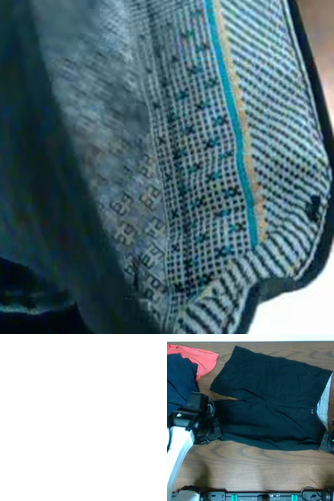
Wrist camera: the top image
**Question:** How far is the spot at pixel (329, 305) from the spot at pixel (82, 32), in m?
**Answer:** 0.131

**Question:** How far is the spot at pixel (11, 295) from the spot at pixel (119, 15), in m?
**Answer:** 0.107

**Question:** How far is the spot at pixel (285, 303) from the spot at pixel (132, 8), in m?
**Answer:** 0.118

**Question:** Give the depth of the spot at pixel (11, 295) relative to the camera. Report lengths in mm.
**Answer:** 179

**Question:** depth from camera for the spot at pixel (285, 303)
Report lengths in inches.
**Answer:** 7.2

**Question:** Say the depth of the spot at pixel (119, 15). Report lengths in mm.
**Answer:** 149

